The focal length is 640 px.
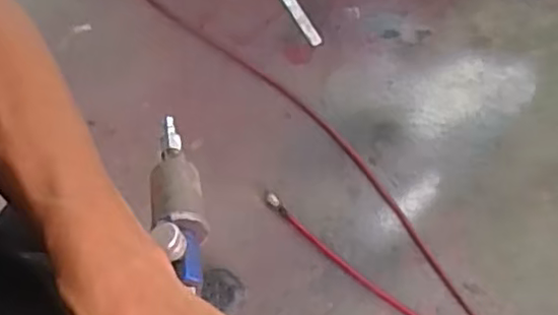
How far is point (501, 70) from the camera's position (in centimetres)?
146.0

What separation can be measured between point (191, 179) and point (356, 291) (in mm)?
965

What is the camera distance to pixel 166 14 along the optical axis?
5.404 feet

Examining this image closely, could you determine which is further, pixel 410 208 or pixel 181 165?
pixel 410 208

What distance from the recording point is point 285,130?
145.3cm

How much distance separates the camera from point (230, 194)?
140.9cm

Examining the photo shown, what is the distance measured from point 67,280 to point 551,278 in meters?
1.209

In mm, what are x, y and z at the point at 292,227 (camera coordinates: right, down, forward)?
(31, 146, 1405)

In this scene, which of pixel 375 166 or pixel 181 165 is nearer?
pixel 181 165

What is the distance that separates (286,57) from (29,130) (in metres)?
1.228

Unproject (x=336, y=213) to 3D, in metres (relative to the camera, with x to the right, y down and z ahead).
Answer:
(0.125, 0.119, 1.403)

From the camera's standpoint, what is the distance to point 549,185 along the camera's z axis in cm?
136.7

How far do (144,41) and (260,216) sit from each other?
0.546m

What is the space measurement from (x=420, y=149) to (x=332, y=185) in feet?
0.696

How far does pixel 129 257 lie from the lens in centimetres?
33.5

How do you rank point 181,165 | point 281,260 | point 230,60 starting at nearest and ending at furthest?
point 181,165, point 281,260, point 230,60

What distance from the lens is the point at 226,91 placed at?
1.472 metres

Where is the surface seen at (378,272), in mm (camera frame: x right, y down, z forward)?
(210, 237, 1366)

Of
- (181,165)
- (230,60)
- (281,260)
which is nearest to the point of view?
(181,165)

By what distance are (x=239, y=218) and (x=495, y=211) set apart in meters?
0.546

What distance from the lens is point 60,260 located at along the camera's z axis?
32.3 centimetres

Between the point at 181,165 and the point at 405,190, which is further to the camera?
the point at 405,190

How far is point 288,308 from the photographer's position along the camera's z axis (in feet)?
4.437
